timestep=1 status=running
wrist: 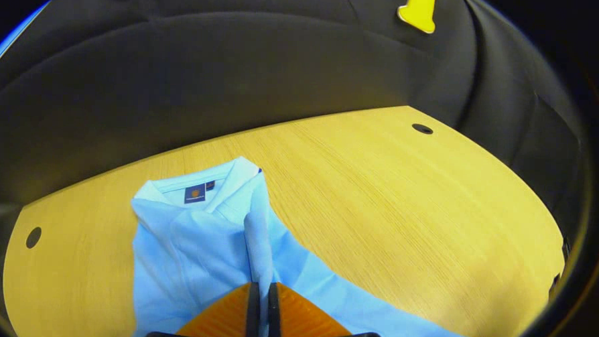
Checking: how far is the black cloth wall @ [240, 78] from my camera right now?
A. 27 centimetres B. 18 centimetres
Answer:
A
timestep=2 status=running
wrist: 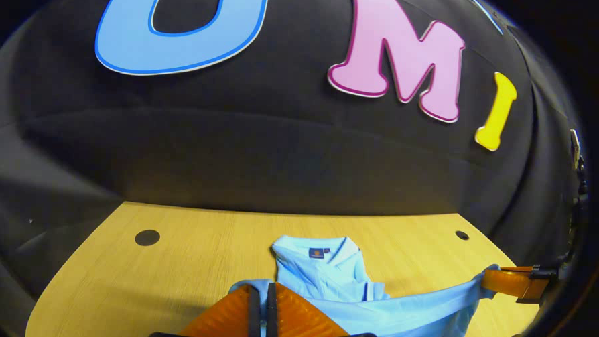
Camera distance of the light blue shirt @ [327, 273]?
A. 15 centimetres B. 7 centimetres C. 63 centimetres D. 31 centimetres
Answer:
D
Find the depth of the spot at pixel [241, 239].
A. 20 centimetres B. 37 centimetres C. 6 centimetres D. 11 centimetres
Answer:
B
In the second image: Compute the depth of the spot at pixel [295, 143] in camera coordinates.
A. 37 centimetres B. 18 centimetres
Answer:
A
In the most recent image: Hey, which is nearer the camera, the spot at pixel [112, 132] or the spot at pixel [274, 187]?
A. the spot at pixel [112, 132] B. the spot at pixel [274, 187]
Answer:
A
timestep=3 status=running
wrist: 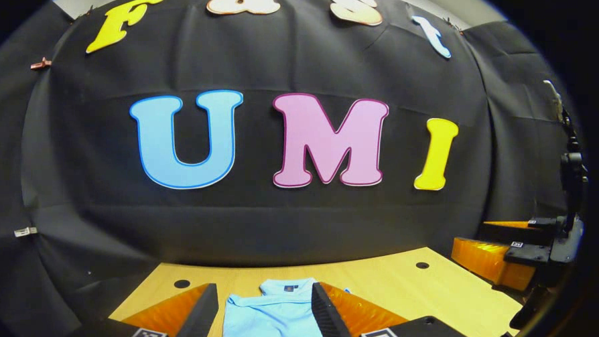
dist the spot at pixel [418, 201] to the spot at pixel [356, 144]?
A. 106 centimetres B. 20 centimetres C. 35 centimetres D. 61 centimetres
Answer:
C
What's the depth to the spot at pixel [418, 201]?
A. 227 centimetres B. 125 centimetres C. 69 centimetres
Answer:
C
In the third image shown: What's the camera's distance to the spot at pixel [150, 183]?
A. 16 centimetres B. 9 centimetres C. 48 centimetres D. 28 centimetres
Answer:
C
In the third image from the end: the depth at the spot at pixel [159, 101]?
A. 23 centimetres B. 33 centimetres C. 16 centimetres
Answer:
A
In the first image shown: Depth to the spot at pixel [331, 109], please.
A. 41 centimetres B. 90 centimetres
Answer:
A
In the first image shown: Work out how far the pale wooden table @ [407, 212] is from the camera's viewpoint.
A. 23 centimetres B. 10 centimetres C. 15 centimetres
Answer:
A
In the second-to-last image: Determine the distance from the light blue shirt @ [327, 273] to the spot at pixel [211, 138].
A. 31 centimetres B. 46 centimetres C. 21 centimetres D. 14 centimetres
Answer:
A
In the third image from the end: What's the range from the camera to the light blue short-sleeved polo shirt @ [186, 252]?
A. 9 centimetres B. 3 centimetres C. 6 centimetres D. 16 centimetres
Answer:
D
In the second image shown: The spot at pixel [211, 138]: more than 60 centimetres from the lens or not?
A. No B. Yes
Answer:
A
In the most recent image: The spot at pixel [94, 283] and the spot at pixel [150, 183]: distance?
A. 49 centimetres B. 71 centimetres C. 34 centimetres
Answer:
A
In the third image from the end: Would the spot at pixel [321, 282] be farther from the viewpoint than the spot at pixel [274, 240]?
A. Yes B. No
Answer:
B
